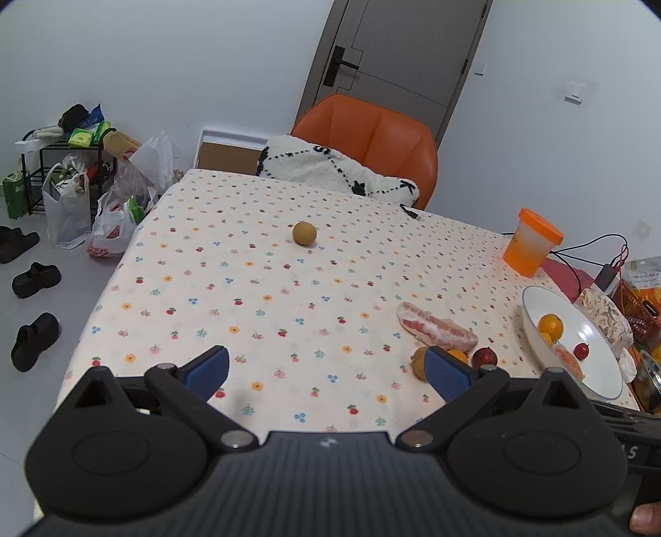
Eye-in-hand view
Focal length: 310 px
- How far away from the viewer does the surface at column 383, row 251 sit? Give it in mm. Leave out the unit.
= 390
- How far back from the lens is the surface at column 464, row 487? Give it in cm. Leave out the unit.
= 4.4
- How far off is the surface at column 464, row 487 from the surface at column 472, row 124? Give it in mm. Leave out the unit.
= 1812
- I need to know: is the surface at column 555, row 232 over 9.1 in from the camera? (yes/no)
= yes
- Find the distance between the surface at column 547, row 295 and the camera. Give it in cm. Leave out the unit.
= 37.6
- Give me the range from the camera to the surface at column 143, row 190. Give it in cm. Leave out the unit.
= 133.7
